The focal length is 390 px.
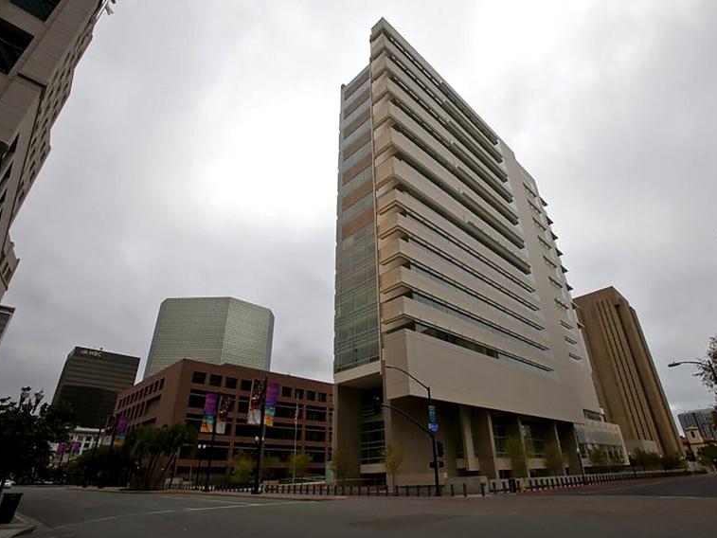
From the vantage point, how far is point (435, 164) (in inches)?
2319

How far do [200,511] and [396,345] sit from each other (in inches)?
1019

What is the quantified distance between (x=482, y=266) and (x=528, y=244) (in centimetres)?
2235

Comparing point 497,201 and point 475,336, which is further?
point 497,201

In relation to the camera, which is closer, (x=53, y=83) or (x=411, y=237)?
(x=53, y=83)

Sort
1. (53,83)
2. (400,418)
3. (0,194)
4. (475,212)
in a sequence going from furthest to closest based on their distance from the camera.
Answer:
(475,212) → (400,418) → (53,83) → (0,194)

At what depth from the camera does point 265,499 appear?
27.8m

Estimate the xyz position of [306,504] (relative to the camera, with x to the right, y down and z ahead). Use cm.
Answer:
(-285, 1319, 2234)

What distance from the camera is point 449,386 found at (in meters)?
43.6

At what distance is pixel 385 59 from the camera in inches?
2397

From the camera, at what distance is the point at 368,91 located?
63.6 meters

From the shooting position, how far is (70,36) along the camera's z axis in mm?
22019

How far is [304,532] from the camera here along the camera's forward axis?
1122cm

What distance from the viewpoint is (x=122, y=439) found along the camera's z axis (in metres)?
71.4

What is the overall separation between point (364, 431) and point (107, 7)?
160 feet

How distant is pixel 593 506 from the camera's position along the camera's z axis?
1643 centimetres

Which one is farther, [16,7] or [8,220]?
[8,220]

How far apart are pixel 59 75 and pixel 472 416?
53238 mm

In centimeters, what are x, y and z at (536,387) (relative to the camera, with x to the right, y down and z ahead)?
(2624, 1737, 5648)

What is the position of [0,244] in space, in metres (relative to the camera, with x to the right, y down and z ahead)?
(-29.68, -2.04, 34.55)

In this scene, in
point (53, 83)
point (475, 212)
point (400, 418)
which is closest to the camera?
point (53, 83)

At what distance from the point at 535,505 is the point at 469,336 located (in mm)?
32382

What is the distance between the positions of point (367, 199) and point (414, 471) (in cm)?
3397
